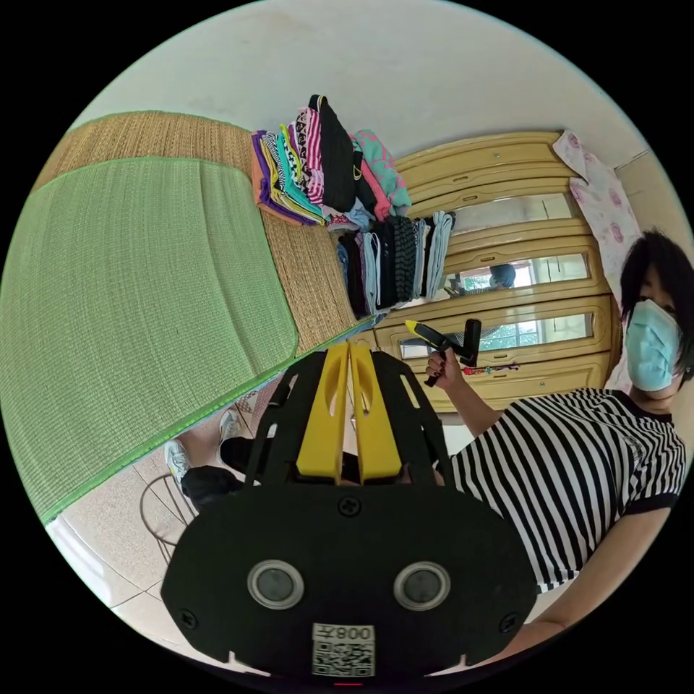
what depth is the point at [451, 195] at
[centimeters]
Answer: Roughly 85.8cm.
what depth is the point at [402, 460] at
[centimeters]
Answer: Roughly 6.4cm.
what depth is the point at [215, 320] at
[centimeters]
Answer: Roughly 40.0cm.
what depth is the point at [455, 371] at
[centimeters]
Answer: Roughly 45.0cm.
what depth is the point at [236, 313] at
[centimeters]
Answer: Roughly 44.7cm.
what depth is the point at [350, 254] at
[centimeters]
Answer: Roughly 85.4cm.
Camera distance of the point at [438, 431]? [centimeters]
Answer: Roughly 7.3cm.
